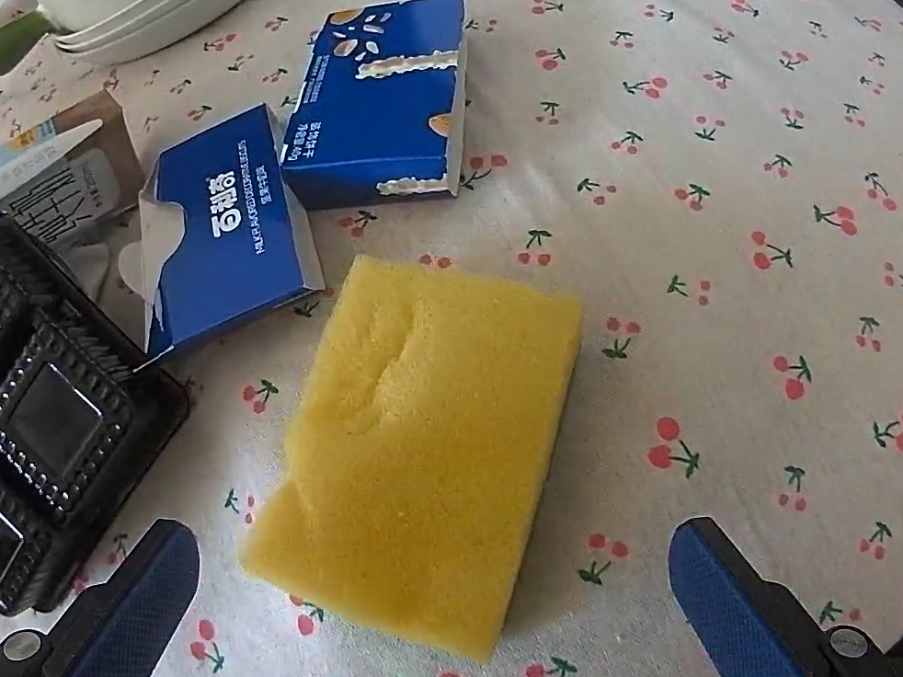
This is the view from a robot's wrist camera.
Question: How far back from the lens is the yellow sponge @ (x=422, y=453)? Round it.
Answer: 0.12 m.

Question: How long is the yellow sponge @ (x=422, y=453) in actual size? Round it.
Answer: 0.09 m.

